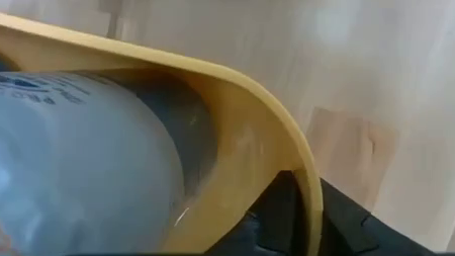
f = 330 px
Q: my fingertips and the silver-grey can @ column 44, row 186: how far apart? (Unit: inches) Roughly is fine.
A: 3
